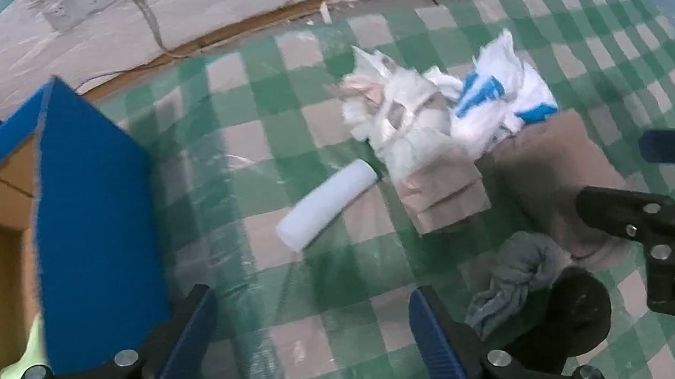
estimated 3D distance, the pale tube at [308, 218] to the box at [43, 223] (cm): 14.6
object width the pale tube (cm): 2.1
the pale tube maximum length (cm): 7.0
